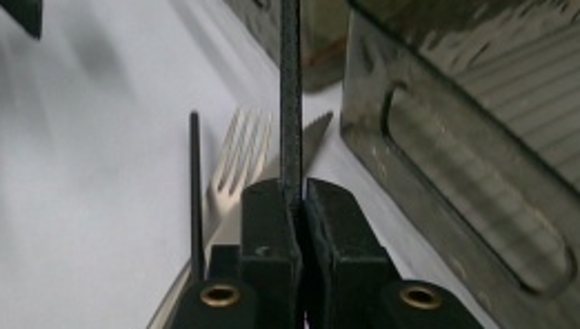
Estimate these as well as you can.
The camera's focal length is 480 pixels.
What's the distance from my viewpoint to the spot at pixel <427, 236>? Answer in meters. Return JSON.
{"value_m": 0.20}
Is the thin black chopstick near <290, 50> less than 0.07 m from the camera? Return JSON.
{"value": false}
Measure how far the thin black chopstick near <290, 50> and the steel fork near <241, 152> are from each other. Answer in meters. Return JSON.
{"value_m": 0.11}
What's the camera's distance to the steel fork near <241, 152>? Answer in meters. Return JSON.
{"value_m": 0.23}
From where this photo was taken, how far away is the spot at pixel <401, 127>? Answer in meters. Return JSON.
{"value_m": 0.19}
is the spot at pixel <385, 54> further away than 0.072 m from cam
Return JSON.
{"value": true}
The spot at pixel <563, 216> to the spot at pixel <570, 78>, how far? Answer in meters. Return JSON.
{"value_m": 0.16}
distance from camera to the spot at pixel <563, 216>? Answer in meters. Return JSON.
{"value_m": 0.13}
